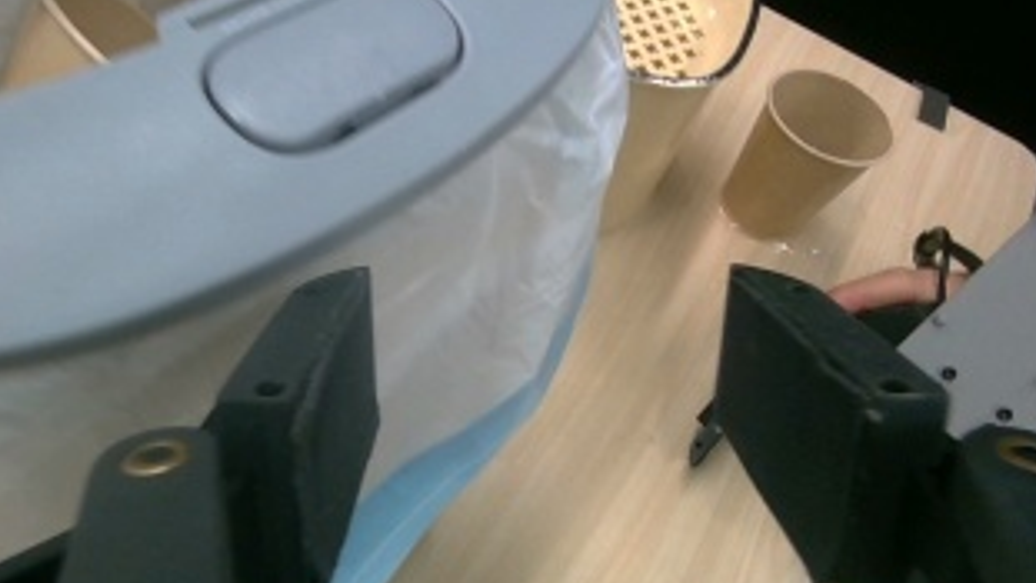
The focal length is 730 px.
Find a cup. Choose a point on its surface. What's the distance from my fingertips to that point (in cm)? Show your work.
Where the fingertips would meet: at (541, 324), depth ≈ 11.4 cm
Cup: at (794, 168), depth ≈ 39.3 cm
Ahead = object depth − fingertip depth = 39.3 − 11.4 = 27.9 cm
Right of the fingertips ≈ 16.2 cm
Down from the fingertips ≈ -6.7 cm
Total distance = √(ahead² + right² + down²) = √(27.9² + 16.2² + (-6.7)²) = 33.0 cm
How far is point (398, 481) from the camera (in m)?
0.159
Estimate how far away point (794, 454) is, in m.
0.085
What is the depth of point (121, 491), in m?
0.062
